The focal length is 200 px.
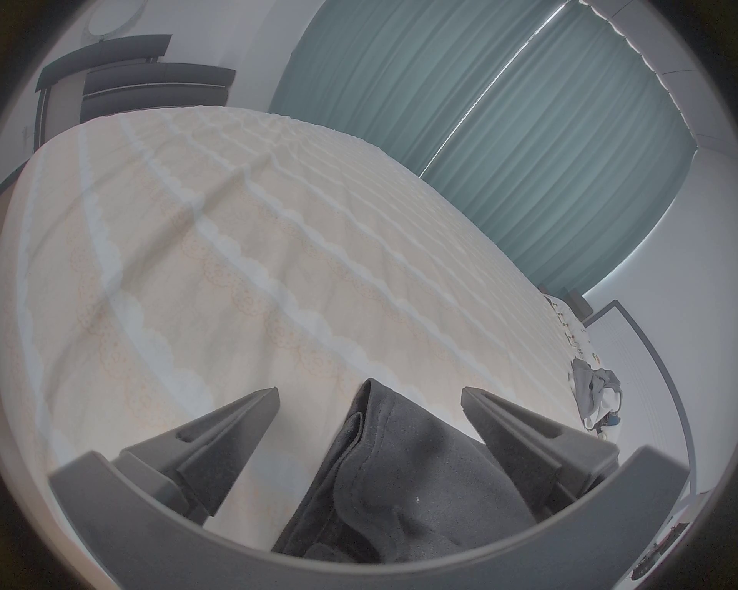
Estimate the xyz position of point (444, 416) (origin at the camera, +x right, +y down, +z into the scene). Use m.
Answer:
(0.057, 0.091, 0.130)

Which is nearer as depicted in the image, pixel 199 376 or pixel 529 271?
pixel 199 376

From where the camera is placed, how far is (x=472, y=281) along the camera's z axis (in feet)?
1.106

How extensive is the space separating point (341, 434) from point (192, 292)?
11.4 cm

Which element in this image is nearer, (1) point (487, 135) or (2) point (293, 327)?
(2) point (293, 327)

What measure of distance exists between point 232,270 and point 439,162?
1.566 meters

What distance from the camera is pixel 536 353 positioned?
1.076 ft

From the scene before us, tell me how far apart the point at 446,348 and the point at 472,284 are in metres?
0.190

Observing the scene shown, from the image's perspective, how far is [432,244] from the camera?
0.336 m

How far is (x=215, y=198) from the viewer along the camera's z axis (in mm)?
133

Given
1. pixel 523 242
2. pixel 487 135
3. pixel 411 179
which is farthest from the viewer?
pixel 523 242

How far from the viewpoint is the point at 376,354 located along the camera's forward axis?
13.5 cm

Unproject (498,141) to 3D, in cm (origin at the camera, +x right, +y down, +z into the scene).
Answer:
(87.8, -103.7, 98.5)

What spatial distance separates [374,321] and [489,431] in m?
0.106

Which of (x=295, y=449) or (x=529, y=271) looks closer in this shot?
(x=295, y=449)

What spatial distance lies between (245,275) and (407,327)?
0.132m

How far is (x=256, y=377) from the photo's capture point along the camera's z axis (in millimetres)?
88

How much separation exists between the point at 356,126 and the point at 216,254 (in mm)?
1734

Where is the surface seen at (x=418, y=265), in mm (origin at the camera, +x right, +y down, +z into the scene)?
(65, -38, 253)

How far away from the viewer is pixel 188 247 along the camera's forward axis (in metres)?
0.103

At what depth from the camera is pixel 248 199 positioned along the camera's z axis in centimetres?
15.7

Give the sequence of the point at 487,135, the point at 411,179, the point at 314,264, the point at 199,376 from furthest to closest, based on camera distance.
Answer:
the point at 487,135, the point at 411,179, the point at 314,264, the point at 199,376

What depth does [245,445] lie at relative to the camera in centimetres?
5.9
